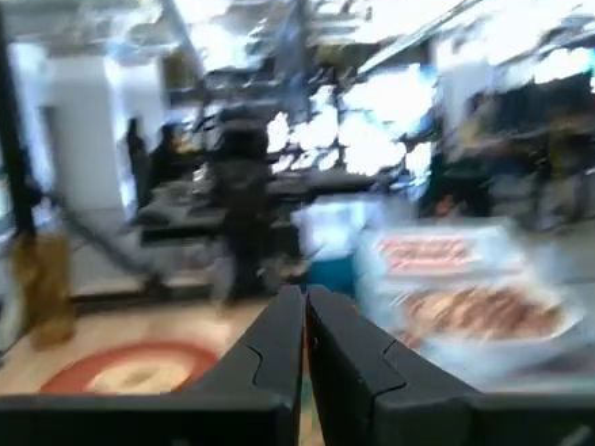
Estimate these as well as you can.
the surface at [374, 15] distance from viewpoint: 4.94 m
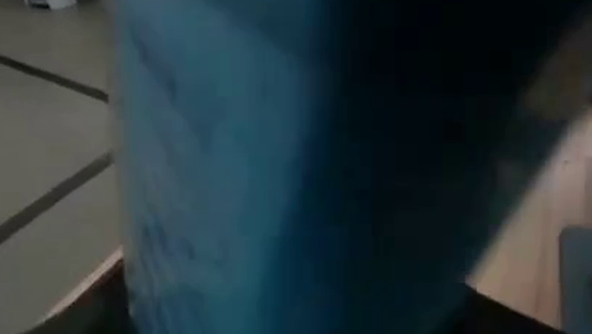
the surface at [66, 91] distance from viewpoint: 2.32 m
